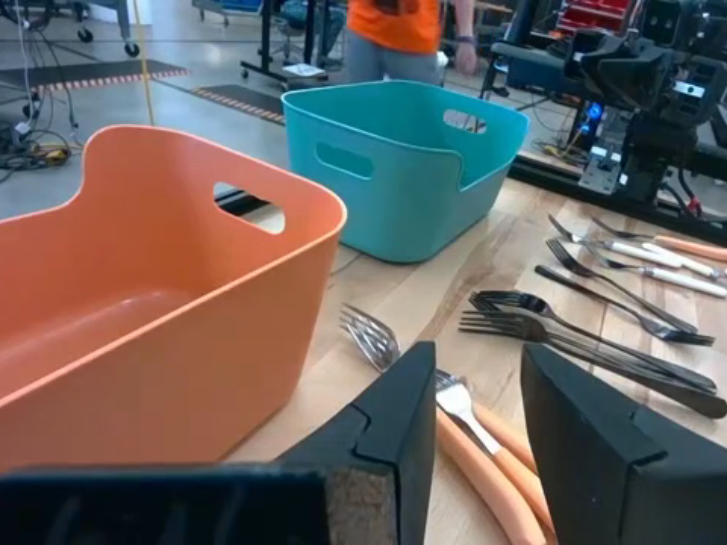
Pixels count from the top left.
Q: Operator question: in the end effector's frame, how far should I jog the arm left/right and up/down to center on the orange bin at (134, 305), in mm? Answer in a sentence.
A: To line the gripper up with the orange bin at (134, 305) in its own frame, it should move 218 millimeters left and 77 millimeters down.
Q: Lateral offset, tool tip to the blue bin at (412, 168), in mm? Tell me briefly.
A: Estimate: 30 millimeters left.
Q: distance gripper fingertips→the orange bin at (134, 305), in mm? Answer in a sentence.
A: The fingertips are 313 millimeters from the orange bin at (134, 305).
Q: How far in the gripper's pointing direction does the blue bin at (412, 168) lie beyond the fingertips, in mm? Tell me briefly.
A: The blue bin at (412, 168): 304 millimeters.
